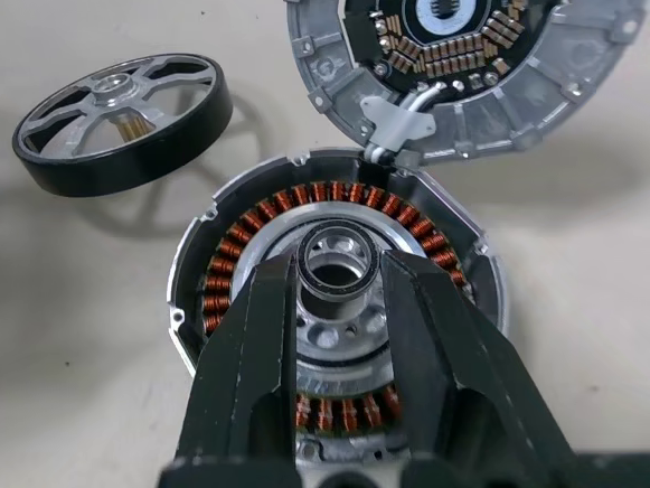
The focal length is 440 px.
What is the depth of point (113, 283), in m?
0.156
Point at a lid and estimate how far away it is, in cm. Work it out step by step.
Pixel: (437, 56)
Edges: (295, 58), (618, 58)
Apparent size = 618 - 295 = 323 px
Actual size ≈ 8.5 cm
Distance from the camera = focal length * actual size / apparent size = 440 * 8.5 / 323 = 11.6 cm
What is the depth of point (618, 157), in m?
0.160
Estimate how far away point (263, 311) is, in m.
0.072
